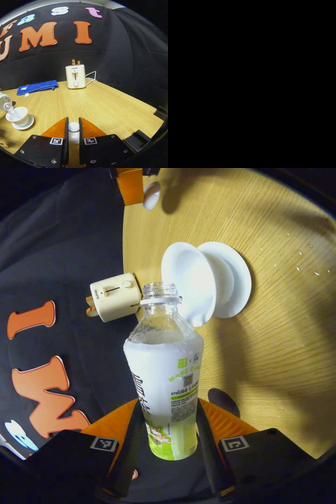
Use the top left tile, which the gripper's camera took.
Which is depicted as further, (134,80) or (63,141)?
(134,80)

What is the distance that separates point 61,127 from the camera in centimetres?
9.2

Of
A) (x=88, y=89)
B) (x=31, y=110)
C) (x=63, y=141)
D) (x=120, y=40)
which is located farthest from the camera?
(x=120, y=40)

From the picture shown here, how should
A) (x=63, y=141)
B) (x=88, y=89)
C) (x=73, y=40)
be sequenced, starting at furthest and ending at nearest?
(x=73, y=40)
(x=88, y=89)
(x=63, y=141)

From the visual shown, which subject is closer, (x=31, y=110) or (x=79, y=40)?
(x=31, y=110)

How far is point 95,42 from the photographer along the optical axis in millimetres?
722

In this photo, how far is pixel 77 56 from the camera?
709 millimetres

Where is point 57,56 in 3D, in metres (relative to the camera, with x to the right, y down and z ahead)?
(-0.237, -0.299, 0.635)

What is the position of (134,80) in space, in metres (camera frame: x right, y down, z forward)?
(0.684, -0.052, 0.825)

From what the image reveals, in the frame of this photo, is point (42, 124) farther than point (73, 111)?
No

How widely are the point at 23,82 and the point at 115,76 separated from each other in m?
1.028

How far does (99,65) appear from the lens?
837 millimetres

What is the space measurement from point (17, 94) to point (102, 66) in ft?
2.995

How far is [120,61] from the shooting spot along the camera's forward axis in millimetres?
794

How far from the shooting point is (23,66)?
528mm

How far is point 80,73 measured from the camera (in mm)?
485

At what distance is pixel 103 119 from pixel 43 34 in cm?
85.0

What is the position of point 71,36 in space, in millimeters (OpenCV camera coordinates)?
(-106, -540, 602)

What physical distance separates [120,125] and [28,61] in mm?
820

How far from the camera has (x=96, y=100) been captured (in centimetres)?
35.1

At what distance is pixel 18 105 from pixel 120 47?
3.796 feet

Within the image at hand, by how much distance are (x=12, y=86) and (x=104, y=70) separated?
3.520ft

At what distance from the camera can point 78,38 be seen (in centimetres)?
63.5
